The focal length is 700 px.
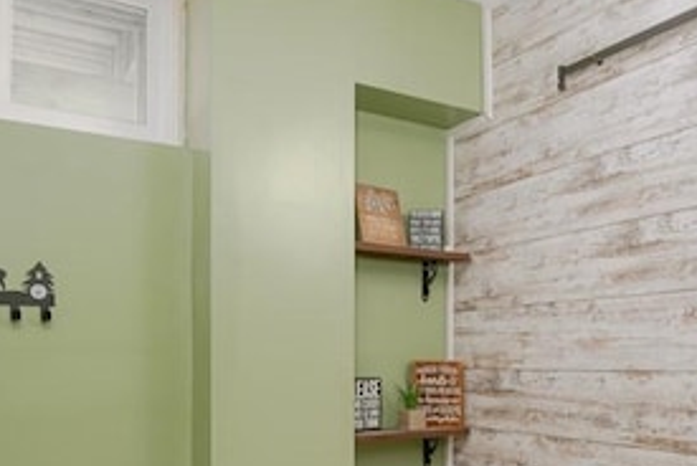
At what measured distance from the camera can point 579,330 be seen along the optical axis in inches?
71.8

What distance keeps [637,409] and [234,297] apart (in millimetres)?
1088

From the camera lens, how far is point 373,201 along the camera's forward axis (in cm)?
231

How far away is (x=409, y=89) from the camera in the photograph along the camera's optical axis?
2.25 m

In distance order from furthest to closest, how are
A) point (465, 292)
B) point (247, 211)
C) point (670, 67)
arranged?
point (465, 292) > point (247, 211) > point (670, 67)

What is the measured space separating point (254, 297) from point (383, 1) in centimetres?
99

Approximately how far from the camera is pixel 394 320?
7.66 feet

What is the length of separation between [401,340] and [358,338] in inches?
6.3

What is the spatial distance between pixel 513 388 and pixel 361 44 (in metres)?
1.12

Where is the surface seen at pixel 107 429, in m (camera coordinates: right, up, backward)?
(-0.64, -0.55, -1.99)

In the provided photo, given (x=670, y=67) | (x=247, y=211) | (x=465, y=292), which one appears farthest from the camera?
(x=465, y=292)

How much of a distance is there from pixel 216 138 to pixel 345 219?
401 millimetres

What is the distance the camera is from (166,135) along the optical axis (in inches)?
89.0

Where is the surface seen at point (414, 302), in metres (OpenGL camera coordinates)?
(0.23, -0.24, -2.38)

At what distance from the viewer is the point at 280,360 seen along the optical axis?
1.96m

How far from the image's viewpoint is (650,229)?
164cm

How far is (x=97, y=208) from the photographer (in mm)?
2081

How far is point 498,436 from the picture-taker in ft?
6.84

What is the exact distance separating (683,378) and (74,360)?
1.57m

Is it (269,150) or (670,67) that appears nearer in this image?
(670,67)

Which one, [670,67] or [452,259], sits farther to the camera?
[452,259]

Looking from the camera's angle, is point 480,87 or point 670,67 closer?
point 670,67

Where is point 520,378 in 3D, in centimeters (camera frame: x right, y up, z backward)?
(52, -44, -202)
